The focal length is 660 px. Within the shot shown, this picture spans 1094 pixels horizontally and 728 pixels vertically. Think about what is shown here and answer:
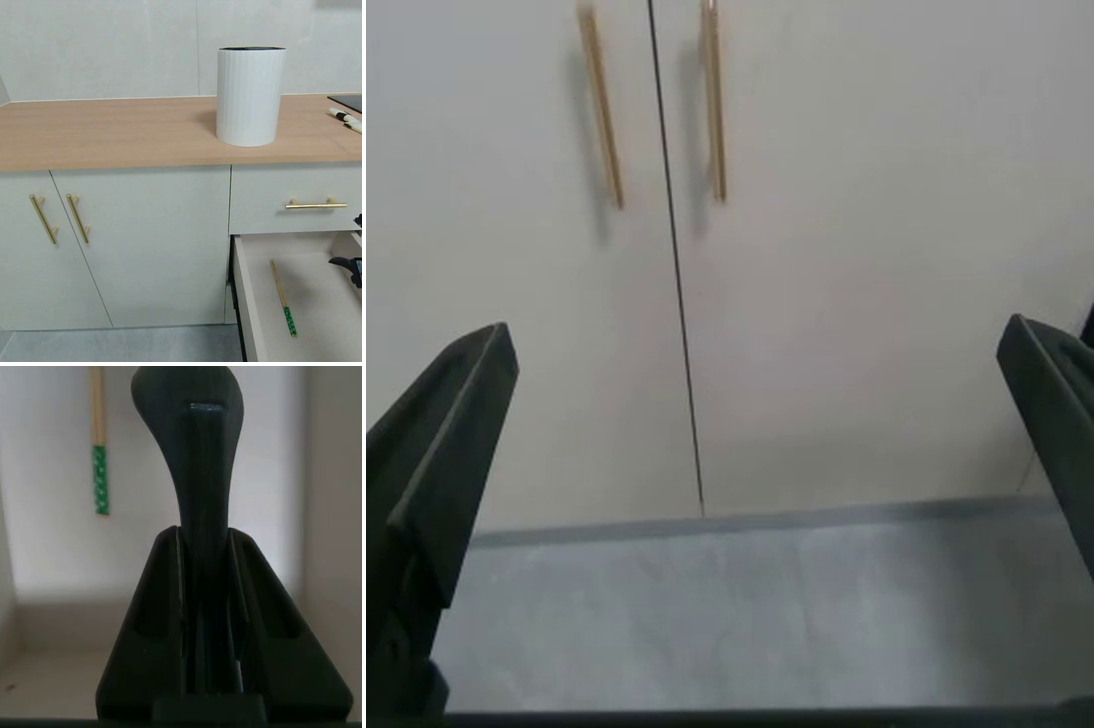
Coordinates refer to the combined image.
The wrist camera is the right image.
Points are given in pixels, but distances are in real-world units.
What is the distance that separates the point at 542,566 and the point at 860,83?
0.773 m

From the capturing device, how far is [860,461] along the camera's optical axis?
0.810 m

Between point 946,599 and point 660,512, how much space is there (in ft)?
1.336

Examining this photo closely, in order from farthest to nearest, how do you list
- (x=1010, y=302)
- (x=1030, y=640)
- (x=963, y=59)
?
(x=1030, y=640), (x=1010, y=302), (x=963, y=59)

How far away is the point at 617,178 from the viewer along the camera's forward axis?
0.505 m

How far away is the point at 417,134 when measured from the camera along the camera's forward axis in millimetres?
487

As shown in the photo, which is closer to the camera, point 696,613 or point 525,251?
point 525,251

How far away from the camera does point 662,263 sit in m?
0.588

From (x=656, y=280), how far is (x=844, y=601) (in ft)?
1.787

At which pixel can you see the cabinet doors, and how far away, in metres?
(672,202), 0.548 metres

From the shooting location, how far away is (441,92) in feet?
1.534

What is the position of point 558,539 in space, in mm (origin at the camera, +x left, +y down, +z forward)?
(255, 260, 961)

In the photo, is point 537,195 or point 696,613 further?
point 696,613

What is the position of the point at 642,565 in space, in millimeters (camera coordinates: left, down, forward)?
(130, 293, 945)

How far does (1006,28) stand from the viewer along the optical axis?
0.476 meters

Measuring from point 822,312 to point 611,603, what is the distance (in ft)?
1.731

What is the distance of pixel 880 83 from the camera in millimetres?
494

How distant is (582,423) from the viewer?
0.720 m
